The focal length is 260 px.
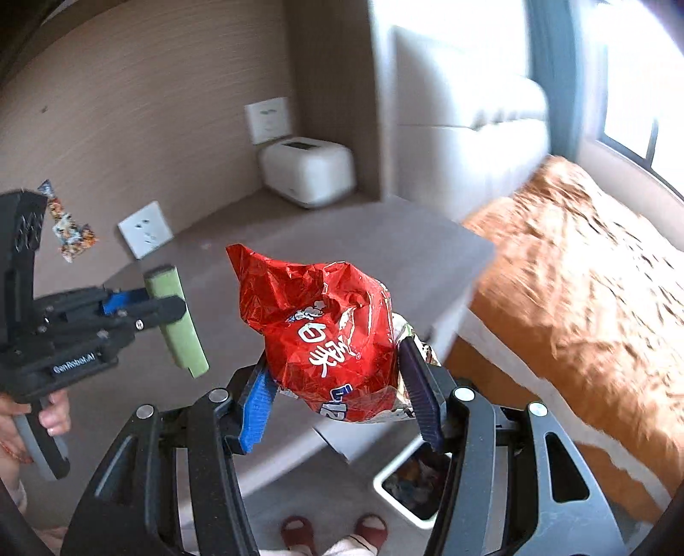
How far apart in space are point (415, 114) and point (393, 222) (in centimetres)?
30.3

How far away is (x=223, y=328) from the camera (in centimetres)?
25.9

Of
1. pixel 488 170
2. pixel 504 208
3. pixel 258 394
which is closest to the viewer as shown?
pixel 258 394

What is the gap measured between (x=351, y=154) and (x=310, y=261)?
8.09 inches

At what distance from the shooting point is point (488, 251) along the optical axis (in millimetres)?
315

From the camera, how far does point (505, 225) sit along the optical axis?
0.763m

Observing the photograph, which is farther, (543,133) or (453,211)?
(543,133)

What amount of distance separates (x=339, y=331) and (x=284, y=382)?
29 mm

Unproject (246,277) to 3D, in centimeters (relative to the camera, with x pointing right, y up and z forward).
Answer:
(-4.3, 0.2, 11.2)

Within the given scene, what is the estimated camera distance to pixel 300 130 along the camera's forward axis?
0.467m

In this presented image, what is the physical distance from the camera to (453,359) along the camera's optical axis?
30.96 inches

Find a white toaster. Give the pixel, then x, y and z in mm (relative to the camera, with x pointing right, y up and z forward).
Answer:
(308,171), at (-50, 164, 367)

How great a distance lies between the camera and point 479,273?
293mm

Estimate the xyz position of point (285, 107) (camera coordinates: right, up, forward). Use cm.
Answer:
(-11.0, 33.7, 42.0)

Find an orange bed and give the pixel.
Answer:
[577, 291]

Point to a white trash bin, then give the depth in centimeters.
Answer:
(411, 483), 64.5 centimeters

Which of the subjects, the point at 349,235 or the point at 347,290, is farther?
the point at 349,235

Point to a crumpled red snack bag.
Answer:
(325,329)

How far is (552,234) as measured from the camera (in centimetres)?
71.9

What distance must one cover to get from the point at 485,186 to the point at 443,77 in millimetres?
364

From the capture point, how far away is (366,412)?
0.106 m
